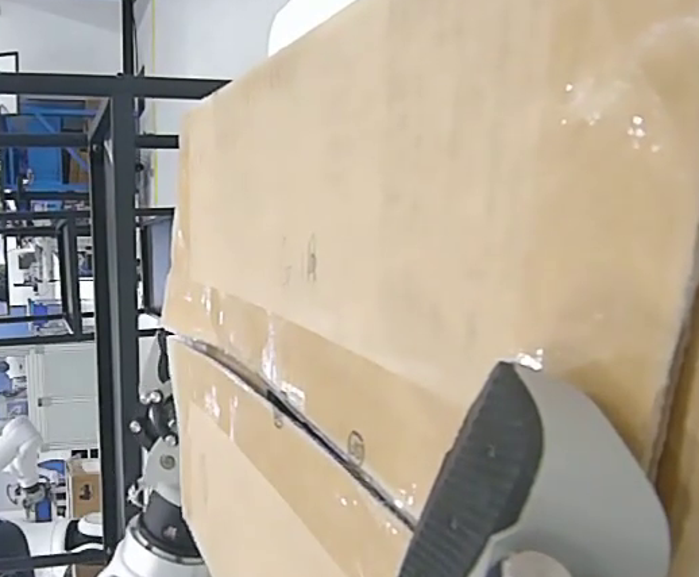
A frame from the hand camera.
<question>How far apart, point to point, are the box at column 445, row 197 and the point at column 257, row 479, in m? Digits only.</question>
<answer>0.15</answer>
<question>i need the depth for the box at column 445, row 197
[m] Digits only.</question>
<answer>0.13</answer>
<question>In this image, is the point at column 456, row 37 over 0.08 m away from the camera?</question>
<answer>Yes.</answer>
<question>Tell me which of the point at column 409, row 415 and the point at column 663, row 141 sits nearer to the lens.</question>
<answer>point at column 663, row 141</answer>
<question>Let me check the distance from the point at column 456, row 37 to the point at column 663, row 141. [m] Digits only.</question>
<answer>0.05</answer>
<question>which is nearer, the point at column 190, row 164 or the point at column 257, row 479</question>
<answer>point at column 257, row 479</answer>
